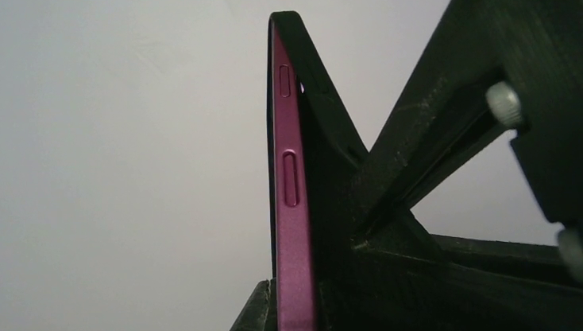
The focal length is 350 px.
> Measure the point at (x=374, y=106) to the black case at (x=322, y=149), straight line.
The distance is about 38.0 centimeters.
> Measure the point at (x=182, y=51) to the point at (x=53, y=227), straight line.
The distance is about 29.6 centimeters.
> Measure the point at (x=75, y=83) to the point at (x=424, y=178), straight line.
The distance is about 49.3 centimeters.
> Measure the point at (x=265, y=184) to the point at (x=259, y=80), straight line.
The distance is about 13.8 centimeters.
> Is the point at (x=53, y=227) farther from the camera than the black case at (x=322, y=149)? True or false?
True
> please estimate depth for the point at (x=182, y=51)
Roughly 44.9 centimeters.
